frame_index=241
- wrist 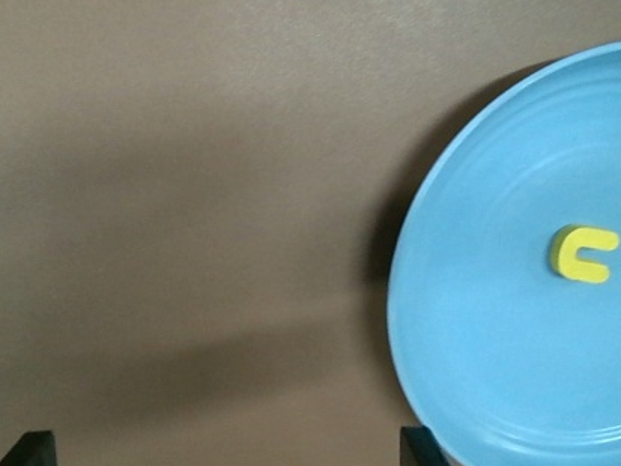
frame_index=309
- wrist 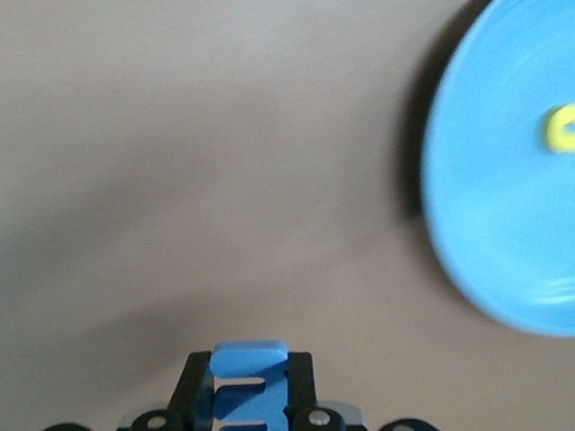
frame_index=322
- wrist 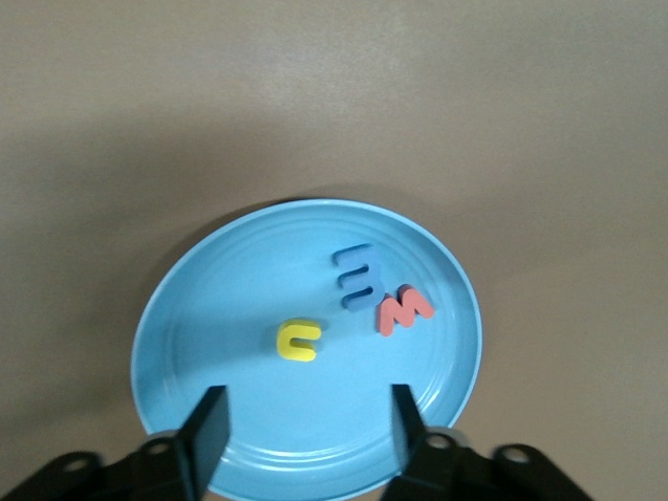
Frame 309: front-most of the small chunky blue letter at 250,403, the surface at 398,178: The small chunky blue letter at 250,403
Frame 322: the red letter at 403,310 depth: 24.1 cm
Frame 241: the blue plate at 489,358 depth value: 26.2 cm
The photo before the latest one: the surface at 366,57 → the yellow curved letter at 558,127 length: 10.4 cm
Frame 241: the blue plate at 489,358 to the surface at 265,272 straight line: 10.6 cm
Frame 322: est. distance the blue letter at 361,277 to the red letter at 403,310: 3.3 cm
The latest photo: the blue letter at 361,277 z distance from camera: 23.5 cm
